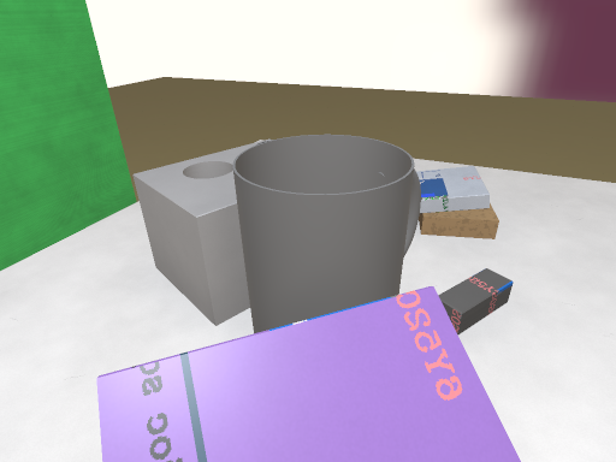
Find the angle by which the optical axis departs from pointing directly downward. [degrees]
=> 61
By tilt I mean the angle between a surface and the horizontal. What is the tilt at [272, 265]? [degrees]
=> 90
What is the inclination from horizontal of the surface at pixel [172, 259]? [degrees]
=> 90
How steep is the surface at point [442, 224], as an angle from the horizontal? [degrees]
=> 89
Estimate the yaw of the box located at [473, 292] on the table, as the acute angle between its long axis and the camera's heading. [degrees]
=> 56
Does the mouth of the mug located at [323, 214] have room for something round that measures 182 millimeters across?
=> No.
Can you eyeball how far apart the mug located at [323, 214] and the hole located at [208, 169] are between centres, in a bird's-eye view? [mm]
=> 111
